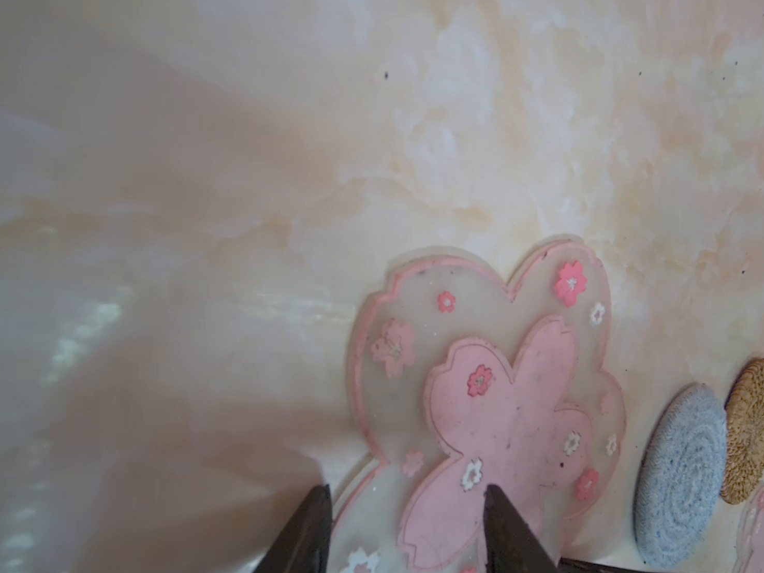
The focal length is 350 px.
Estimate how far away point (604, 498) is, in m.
0.178
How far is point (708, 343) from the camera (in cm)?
22.0
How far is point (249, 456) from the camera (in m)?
0.087
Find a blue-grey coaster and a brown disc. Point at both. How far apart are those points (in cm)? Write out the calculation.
Blue-grey coaster: pixel (681, 475), depth: about 20.7 cm
Brown disc: pixel (753, 400), depth: about 26.1 cm
Offset across the image: about 10.2 cm
Depth offset = 26.1 - 20.7 = 5.4 cm
Total distance = sqrt(offset across the image^2 + depth offset^2) = sqrt(10.2^2 + 5.4^2) = 11.5 cm
